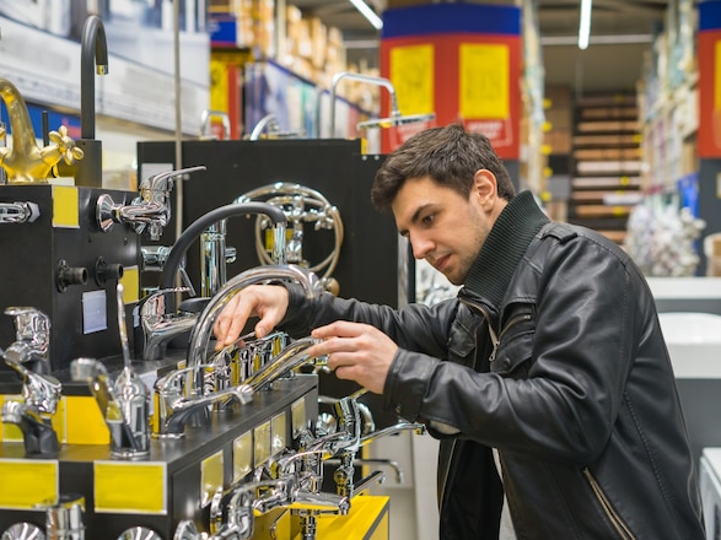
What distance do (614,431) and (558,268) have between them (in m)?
0.29

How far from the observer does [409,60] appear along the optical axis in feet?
27.5

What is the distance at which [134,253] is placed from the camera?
188cm

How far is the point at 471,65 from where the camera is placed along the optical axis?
26.9 feet

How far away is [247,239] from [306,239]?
0.59ft

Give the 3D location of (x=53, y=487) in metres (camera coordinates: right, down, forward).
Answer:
(-0.40, 0.29, 1.35)

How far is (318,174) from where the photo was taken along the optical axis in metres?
3.16

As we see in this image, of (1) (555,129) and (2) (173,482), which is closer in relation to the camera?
(2) (173,482)

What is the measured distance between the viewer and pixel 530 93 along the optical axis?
10.6 m

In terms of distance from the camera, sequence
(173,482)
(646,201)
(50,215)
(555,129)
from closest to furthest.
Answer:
(173,482) → (50,215) → (646,201) → (555,129)

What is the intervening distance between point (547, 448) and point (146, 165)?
2002 mm

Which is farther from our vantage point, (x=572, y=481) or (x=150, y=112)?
(x=150, y=112)

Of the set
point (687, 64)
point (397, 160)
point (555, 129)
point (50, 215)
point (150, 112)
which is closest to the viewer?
point (50, 215)

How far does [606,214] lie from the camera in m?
18.4

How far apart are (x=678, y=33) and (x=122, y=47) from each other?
8.08 metres

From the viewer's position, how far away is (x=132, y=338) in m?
1.83

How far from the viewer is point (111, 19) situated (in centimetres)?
402

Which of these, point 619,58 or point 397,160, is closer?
point 397,160

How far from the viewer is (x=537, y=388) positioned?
1585mm

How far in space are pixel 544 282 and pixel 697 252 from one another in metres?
8.43

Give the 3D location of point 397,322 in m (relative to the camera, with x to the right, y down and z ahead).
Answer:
(0.08, 0.12, 2.32)

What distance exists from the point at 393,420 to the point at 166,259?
1.52 metres

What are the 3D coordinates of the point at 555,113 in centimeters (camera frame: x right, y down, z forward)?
(347, -278, 1836)
